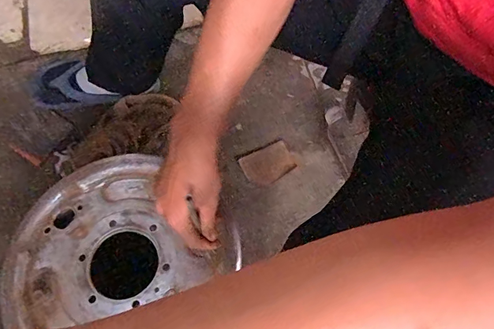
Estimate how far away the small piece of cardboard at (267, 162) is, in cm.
78.9
